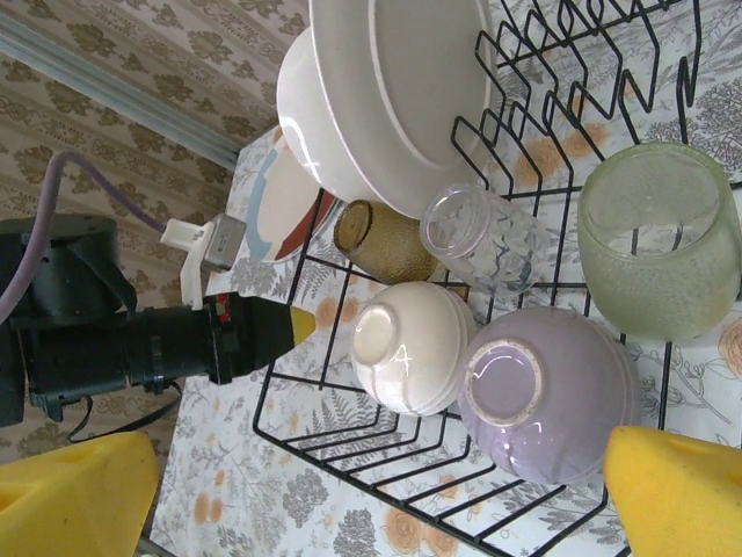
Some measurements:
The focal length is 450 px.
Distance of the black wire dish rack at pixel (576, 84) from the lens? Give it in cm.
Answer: Approx. 39.4 centimeters.
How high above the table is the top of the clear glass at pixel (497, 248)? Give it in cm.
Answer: Approx. 10.4 centimeters.
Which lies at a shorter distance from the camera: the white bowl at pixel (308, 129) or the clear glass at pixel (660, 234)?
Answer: The clear glass.
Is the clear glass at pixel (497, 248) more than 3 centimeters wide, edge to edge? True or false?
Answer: True.
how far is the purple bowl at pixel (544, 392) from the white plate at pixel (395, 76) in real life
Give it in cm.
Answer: Approx. 21.9 centimeters.
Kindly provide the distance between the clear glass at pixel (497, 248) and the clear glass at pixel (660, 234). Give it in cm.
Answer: Approx. 12.9 centimeters.
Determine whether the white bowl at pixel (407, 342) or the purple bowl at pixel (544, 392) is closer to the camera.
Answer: The purple bowl.
